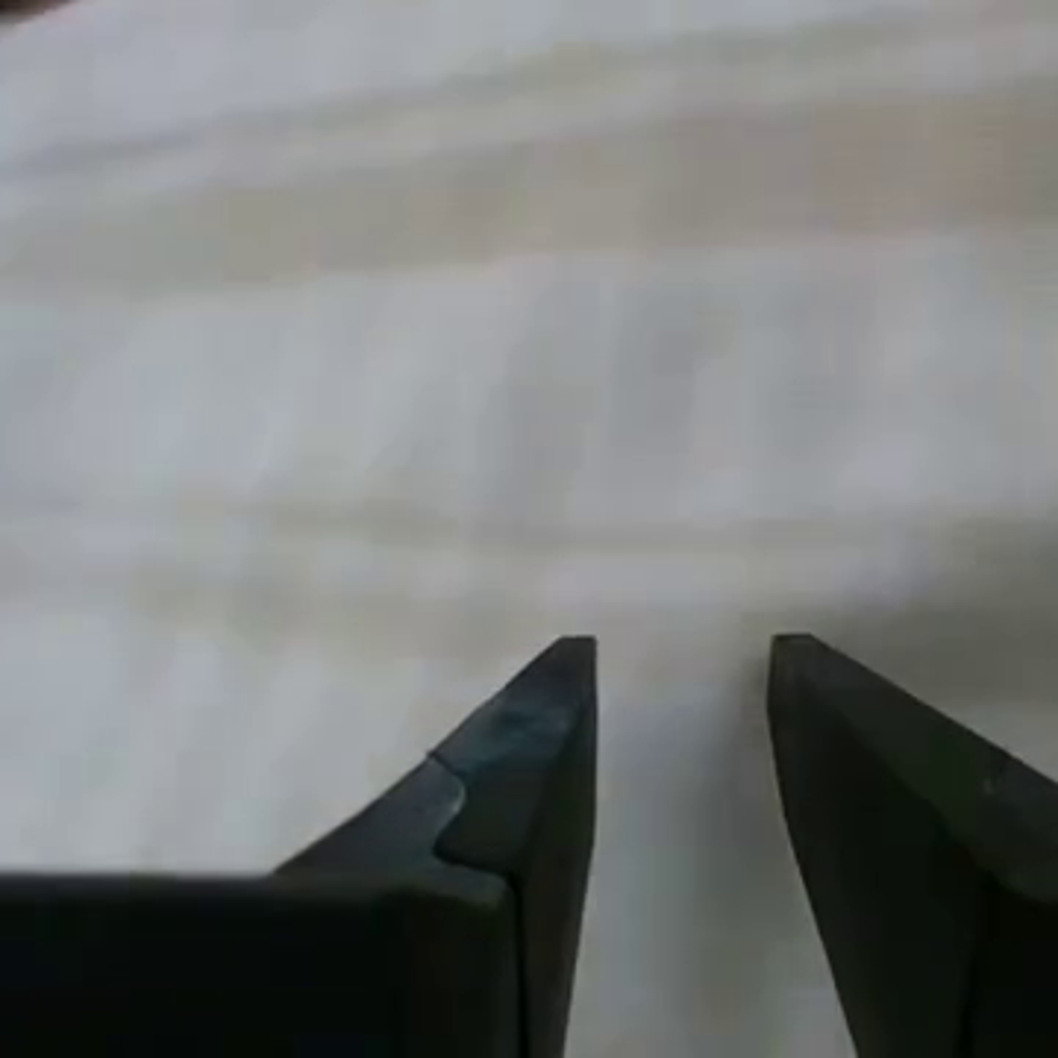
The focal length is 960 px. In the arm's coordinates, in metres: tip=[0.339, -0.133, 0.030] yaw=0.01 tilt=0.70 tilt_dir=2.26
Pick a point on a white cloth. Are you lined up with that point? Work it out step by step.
White cloth: pixel (283, 351)
Spot straight below the gripper: (788, 692)
Offset right in the picture ≈ -0.098 m
Offset up in the picture ≈ 0.067 m
Picture right, in the arm's axes = (cos(yaw), sin(yaw)) = (cos(0.01), sin(0.01)) = (1.000, 0.010)
Picture up, in the arm's axes = (-sin(yaw), cos(yaw)) = (-0.010, 1.000)
Move = offset right · picture right + offset up · picture up = -0.098 · (1.000, 0.010) + 0.067 · (-0.010, 1.000) = (-0.099, 0.066) m
New position = tip + move = (0.339, -0.133) + (-0.099, 0.066) = (0.240, -0.067) m
Distance to move = √((-0.099)² + 0.066²) = 0.119 m
Lined up (within 0.02 m)? 0.119 ≥ 0.02, so no
